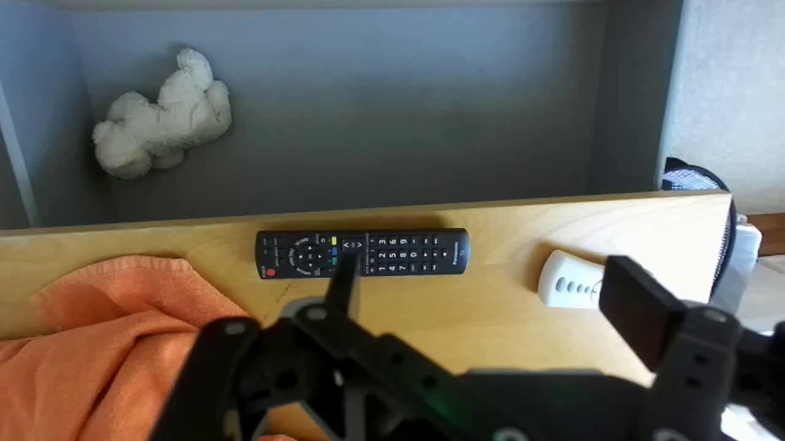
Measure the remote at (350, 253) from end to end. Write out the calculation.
Physical span ≈ 21.2 cm
Opposite edges: (255, 255), (469, 252)
Span in the image = √((469 − 255)² + (255 − 252)²) = 214 px
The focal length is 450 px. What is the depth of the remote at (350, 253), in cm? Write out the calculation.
Depth = focal length × physical span / span in the image = 450 × 21.2 / 214 = 44.6 cm
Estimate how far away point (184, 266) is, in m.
0.45
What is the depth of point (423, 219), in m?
0.47
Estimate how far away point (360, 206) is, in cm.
70.0
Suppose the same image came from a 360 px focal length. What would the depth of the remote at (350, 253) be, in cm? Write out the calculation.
Depth = focal length × physical span / span in the image = 360 × 21.2 / 214 = 35.7 cm
